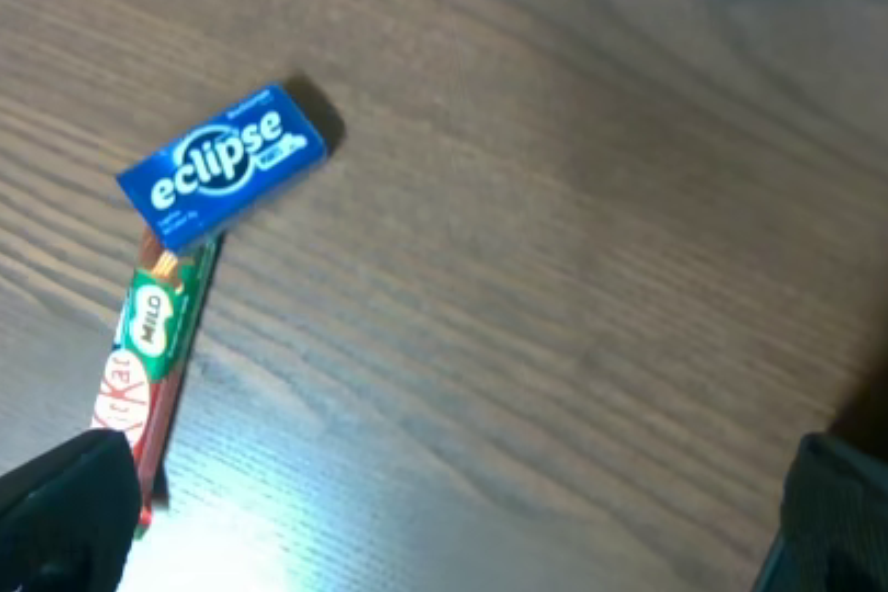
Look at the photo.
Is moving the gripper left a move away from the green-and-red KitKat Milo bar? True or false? false
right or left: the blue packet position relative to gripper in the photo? left
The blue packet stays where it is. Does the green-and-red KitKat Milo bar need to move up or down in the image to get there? up
